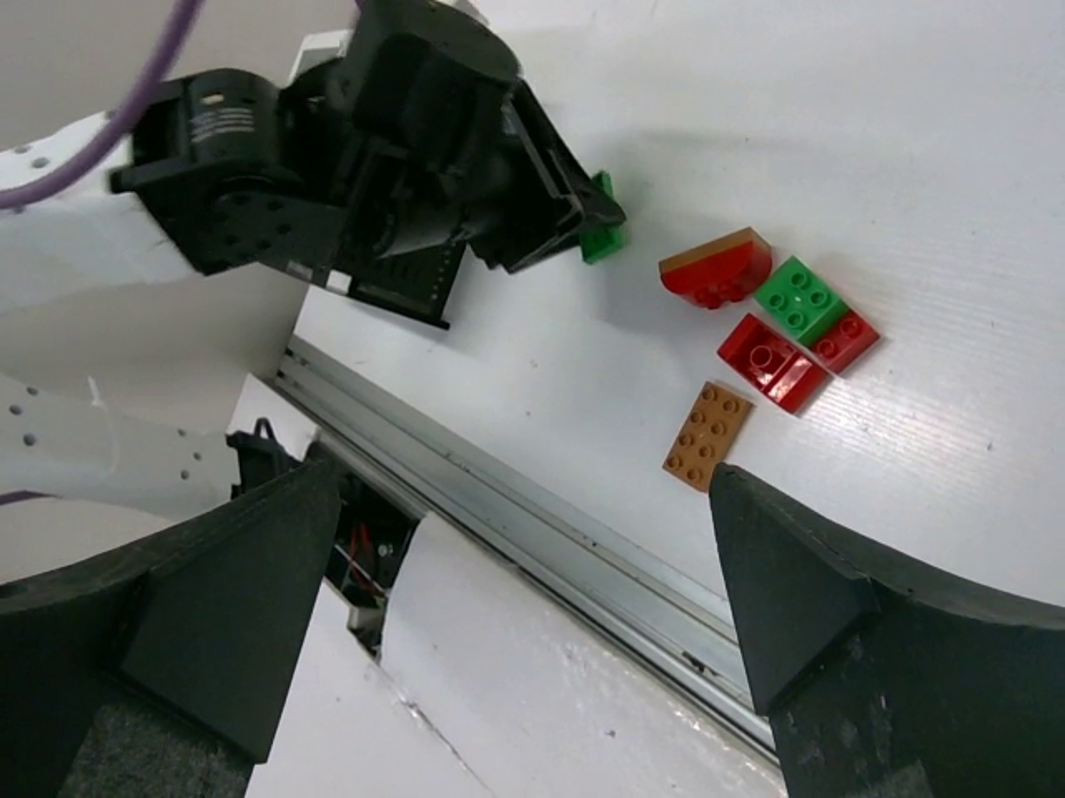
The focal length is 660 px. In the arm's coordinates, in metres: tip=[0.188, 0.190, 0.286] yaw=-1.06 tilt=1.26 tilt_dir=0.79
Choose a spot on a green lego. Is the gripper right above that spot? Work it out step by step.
Green lego: pixel (596, 250)
Going straight down, the gripper lands at: (865, 539)
Error right in the picture ~ -0.146 m
Error up in the picture ~ 0.208 m
Picture right, in the arm's axes = (cos(yaw), sin(yaw)) = (cos(-1.06), sin(-1.06)) = (0.489, -0.872)
Picture up, in the arm's axes = (-sin(yaw), cos(yaw)) = (0.872, 0.489)
Move = error right * picture right + error up * picture up = -0.146 * (0.489, -0.872) + 0.208 * (0.872, 0.489) = (0.110, 0.229) m
New position = tip + move = (0.188, 0.190) + (0.110, 0.229) = (0.298, 0.419) m
Distance to move = sqrt(0.110**2 + 0.229**2) = 0.254 m
Lined up (within 0.02 m)? 0.254 >= 0.02, so no
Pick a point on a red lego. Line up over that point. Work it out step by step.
Red lego: pixel (767, 361)
Going straight down, the gripper lands at: (865, 539)
Error right in the picture ~ -0.036 m
Error up in the picture ~ 0.103 m
Picture right, in the arm's axes = (cos(yaw), sin(yaw)) = (cos(-1.06), sin(-1.06)) = (0.489, -0.872)
Picture up, in the arm's axes = (-sin(yaw), cos(yaw)) = (0.872, 0.489)
Move = error right * picture right + error up * picture up = -0.036 * (0.489, -0.872) + 0.103 * (0.872, 0.489) = (0.072, 0.082) m
New position = tip + move = (0.188, 0.190) + (0.072, 0.082) = (0.260, 0.272) m
Distance to move = sqrt(0.072**2 + 0.082**2) = 0.109 m
Lined up before moving (within 0.02 m)? 0.109 >= 0.02, so no
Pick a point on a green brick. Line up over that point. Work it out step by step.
Green brick: pixel (796, 298)
Going straight down, the gripper lands at: (865, 539)
Error right in the picture ~ -0.008 m
Error up in the picture ~ 0.126 m
Picture right, in the arm's axes = (cos(yaw), sin(yaw)) = (cos(-1.06), sin(-1.06)) = (0.489, -0.872)
Picture up, in the arm's axes = (-sin(yaw), cos(yaw)) = (0.872, 0.489)
Move = error right * picture right + error up * picture up = -0.008 * (0.489, -0.872) + 0.126 * (0.872, 0.489) = (0.106, 0.069) m
New position = tip + move = (0.188, 0.190) + (0.106, 0.069) = (0.294, 0.259) m
Distance to move = sqrt(0.106**2 + 0.069**2) = 0.126 m
Lined up before moving (within 0.02 m)? 0.126 >= 0.02, so no
